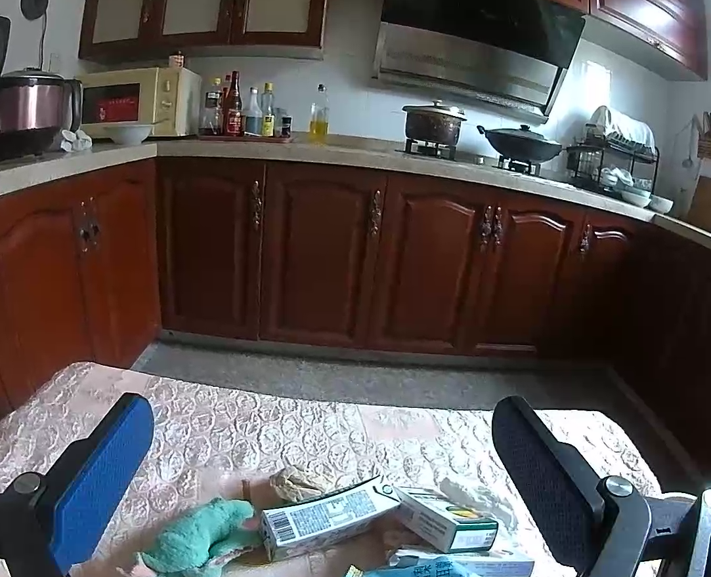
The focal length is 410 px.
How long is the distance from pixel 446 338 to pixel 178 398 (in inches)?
49.12

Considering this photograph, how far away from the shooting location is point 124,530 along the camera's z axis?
0.273 metres

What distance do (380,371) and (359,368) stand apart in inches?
3.30

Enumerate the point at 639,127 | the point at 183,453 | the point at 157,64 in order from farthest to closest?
the point at 639,127, the point at 157,64, the point at 183,453

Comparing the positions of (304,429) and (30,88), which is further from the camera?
(30,88)

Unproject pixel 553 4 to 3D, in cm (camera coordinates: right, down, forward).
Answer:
(89.7, -122.9, 128.7)

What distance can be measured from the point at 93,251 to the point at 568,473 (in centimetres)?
111.2

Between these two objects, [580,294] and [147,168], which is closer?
[147,168]

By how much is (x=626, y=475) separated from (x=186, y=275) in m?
1.420

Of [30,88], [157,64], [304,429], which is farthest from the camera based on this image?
[157,64]

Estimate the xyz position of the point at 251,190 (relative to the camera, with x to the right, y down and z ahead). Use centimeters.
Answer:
(-34.3, -32.9, 129.5)

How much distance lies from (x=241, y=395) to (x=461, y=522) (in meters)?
0.326

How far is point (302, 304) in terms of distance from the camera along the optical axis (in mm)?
1464

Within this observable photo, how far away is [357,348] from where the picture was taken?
1542 millimetres

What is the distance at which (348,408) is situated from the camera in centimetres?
50.7

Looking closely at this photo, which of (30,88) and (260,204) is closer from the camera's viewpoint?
(30,88)

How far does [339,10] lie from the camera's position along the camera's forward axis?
1.539 meters

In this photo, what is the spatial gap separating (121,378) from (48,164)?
527mm

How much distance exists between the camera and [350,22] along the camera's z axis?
1.564 m

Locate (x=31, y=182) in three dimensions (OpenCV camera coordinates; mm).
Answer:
(-633, -214, 589)

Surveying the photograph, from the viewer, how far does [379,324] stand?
1515mm

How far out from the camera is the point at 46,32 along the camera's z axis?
3.228ft

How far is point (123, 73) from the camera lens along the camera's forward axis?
4.021ft
